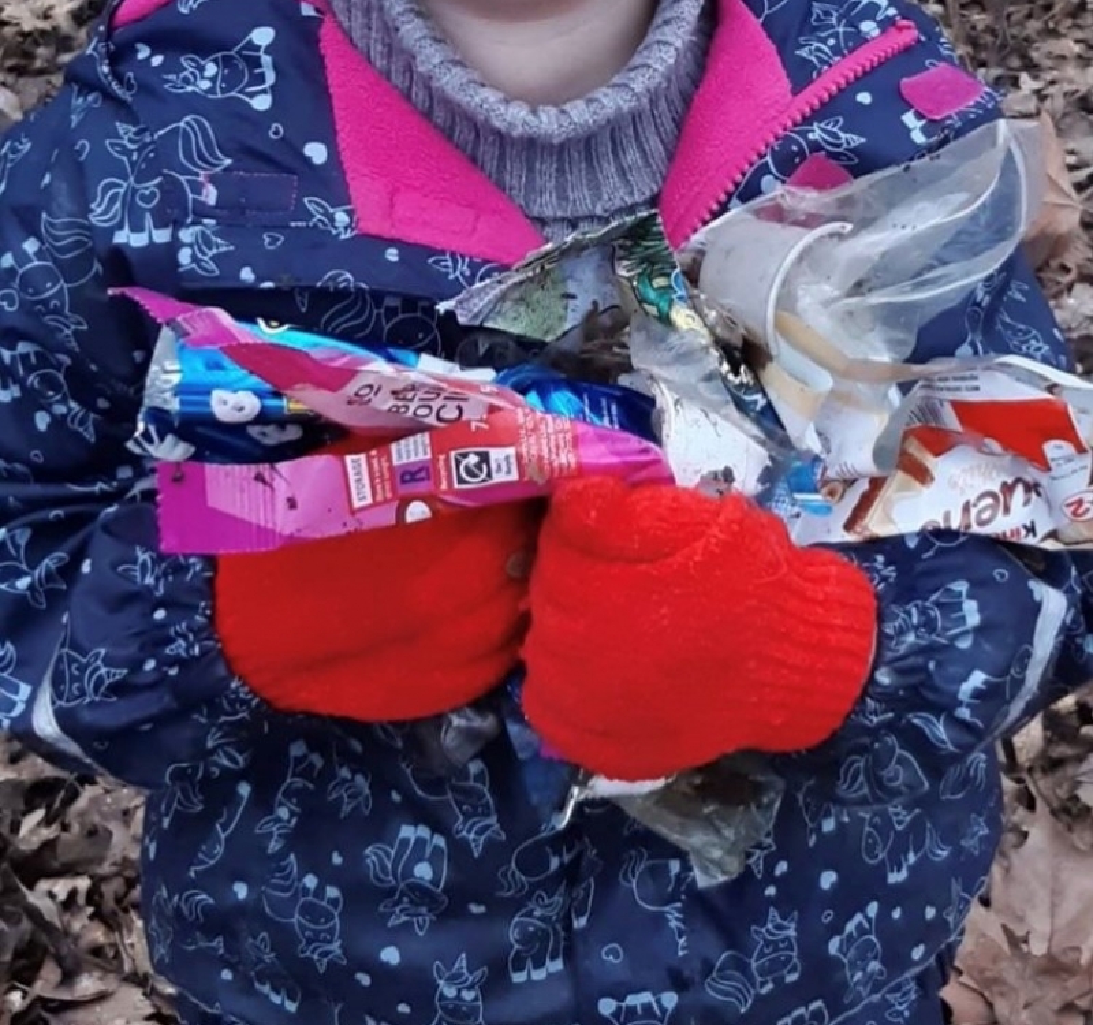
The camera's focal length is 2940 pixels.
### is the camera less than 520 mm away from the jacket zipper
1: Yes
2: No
2

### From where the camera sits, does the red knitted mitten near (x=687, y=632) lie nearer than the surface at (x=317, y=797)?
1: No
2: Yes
2

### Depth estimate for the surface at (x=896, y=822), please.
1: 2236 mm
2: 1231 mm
2

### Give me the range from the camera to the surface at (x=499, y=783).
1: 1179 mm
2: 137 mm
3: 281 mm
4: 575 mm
1

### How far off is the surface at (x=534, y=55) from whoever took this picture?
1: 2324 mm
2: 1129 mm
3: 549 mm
2

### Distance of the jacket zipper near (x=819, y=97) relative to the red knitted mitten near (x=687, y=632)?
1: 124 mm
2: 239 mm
2

